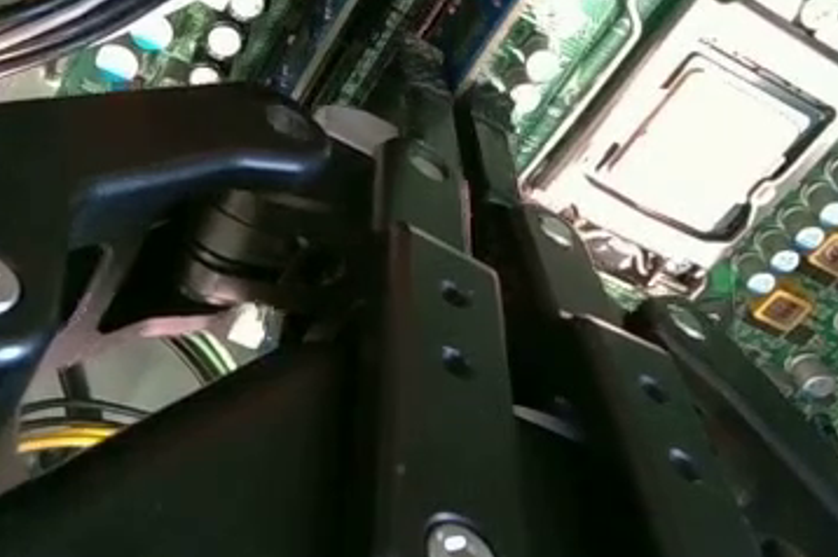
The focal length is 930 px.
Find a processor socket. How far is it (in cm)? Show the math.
Location: (703, 127)
Edge pixels: (599, 236), (797, 31)
Size in pixels = √((797 - 599)² + (236 - 31)²) = 285 px
Actual size ≈ 5.6 cm
Distance = focal length · actual size / size in pixels = 930 · 5.6 / 285 = 18.3 cm
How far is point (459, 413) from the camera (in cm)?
7.9
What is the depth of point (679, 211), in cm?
19.5
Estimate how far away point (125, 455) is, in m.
0.069
